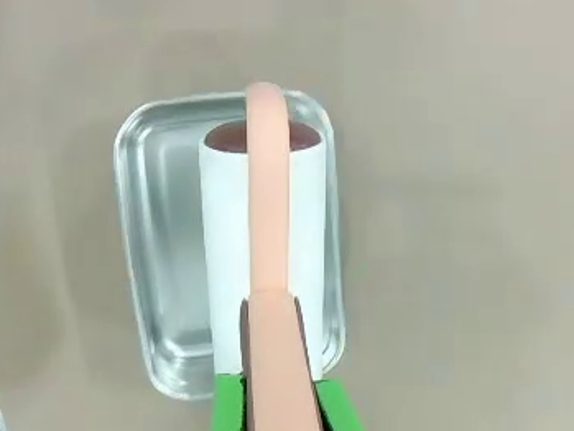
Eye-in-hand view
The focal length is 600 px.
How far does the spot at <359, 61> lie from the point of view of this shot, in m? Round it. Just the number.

0.41

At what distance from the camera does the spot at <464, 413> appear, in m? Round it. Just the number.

0.47

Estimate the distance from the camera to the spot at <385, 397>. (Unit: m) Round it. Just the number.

0.45

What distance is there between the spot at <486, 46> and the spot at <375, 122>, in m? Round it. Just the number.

0.11

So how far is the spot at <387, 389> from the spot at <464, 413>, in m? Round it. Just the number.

0.08

